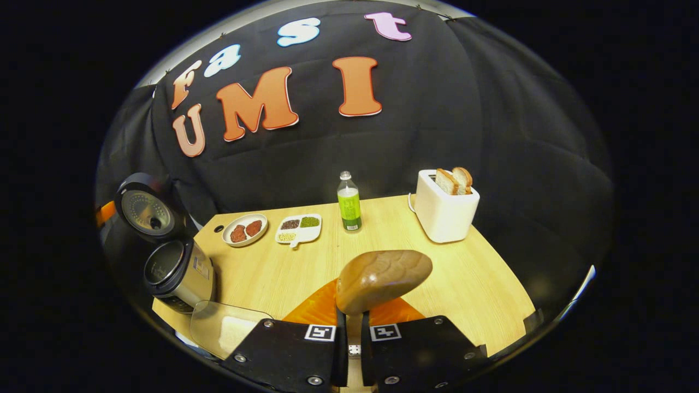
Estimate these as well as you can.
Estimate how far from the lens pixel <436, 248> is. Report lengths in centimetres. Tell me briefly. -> Along the camera's viewing axis, pixel <436, 248> is 44.0 centimetres out.
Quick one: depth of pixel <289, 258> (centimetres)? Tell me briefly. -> The camera sees pixel <289, 258> at a depth of 47.5 centimetres.
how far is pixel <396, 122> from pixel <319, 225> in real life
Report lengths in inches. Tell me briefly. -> The distance from pixel <319, 225> to pixel <396, 122> is 21.3 inches.
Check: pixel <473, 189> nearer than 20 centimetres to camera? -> No
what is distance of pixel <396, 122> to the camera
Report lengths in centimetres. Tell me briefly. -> In camera coordinates, pixel <396, 122> has a depth of 62.5 centimetres.
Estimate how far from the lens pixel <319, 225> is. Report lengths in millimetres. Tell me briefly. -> The z-distance from the camera to pixel <319, 225> is 597 millimetres.
